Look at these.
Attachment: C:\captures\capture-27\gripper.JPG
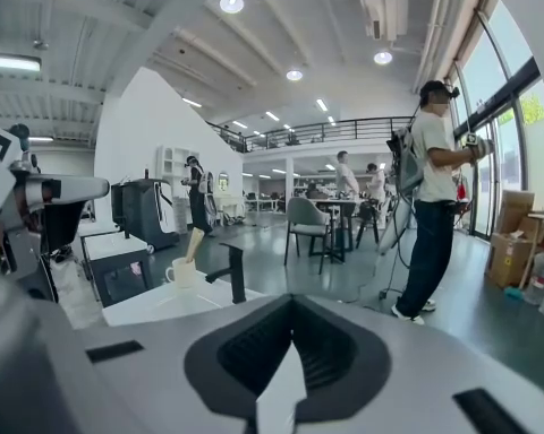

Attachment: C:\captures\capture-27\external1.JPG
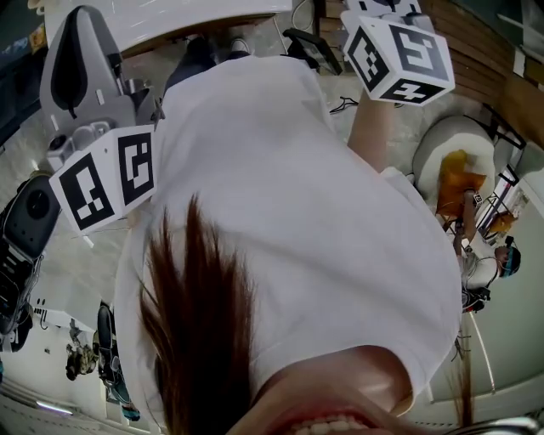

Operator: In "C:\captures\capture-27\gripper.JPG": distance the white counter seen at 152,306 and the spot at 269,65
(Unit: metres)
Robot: 8.6
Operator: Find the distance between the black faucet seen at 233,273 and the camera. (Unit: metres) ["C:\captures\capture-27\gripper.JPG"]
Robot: 0.5
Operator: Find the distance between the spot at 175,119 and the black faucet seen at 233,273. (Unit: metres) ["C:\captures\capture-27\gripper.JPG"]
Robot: 4.4
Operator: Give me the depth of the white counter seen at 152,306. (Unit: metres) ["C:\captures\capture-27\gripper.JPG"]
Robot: 0.5
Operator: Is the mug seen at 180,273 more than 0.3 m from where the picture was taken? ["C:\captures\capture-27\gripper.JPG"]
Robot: Yes
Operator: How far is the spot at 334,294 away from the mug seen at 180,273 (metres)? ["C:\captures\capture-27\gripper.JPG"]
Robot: 1.2
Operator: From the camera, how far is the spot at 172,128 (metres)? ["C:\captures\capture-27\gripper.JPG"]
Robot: 3.4
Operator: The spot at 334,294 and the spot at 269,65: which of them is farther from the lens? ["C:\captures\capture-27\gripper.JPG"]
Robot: spot at 269,65
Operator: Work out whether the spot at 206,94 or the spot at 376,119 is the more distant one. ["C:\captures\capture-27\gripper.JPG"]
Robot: spot at 206,94
